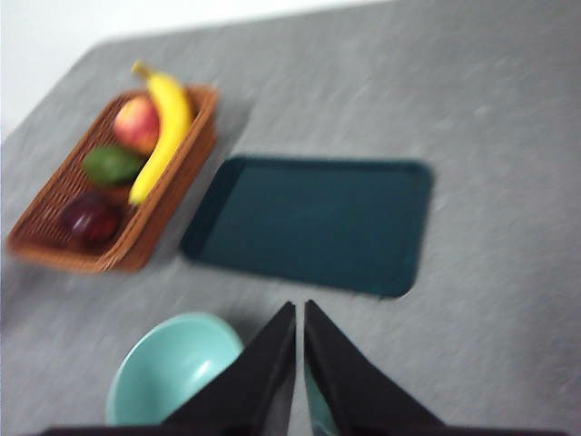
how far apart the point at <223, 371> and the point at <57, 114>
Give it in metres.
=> About 0.857 metres
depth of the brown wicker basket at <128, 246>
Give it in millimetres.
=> About 430 millimetres
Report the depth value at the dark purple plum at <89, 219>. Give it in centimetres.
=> About 48.5 centimetres
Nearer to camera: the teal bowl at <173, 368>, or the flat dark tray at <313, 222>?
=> The teal bowl
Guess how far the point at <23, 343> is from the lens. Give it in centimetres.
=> About 47.6 centimetres
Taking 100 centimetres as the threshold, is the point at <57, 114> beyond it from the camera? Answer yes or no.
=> No
